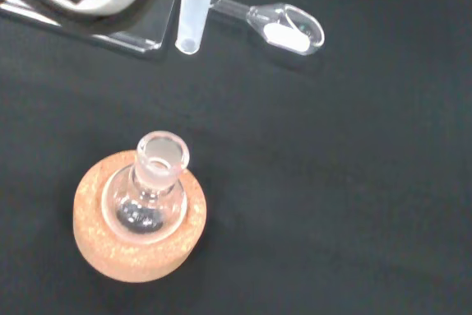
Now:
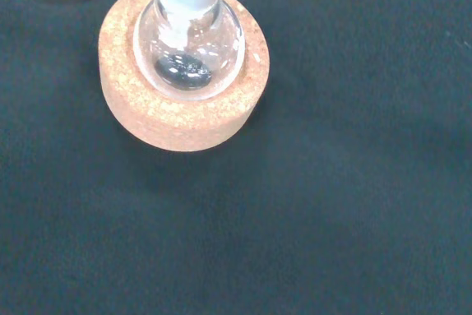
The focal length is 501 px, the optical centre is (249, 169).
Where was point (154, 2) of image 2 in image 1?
[120, 172]
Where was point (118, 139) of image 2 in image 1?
[85, 274]
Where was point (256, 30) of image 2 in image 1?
[197, 187]
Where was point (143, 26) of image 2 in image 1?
[110, 189]
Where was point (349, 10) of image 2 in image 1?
[272, 161]
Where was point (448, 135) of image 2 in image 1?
[351, 259]
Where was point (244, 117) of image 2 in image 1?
[186, 255]
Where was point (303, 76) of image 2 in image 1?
[235, 216]
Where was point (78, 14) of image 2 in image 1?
[57, 174]
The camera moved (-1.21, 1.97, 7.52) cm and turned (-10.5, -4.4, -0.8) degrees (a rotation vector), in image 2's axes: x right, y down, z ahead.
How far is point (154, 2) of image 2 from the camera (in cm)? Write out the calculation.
In image 1: (120, 172)
Lens distortion: small
Without the rotation = (120, 172) rotated by (10.5, 4.4, 0.8) degrees = (159, 78)
Parallax in y = 78 - 2 = 76 px
Pixels from centre = 78 - 169 = -91 px
Depth = (focal length × move down - pixels from centre × move ahead) / parallax = (501 × 1.97 - (-91) × 7.52) / 76 = (986.97 - (-684.32)) / 76 = 1671.29 / 76 = 22.0 cm
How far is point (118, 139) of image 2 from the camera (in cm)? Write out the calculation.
In image 1: (85, 274)
Lens distortion: small
Without the rotation = (85, 274) rotated by (10.5, 4.4, 0.8) degrees = (129, 178)
Parallax in y = 178 - 139 = 39 px
Pixels from centre = 178 - 169 = 9 px
Depth = (focal length × move down - pixels from centre × move ahead) / parallax = (501 × 1.97 - 9 × 7.52) / 39 = (986.97 - 67.68) / 39 = 919.29 / 39 = 23.6 cm
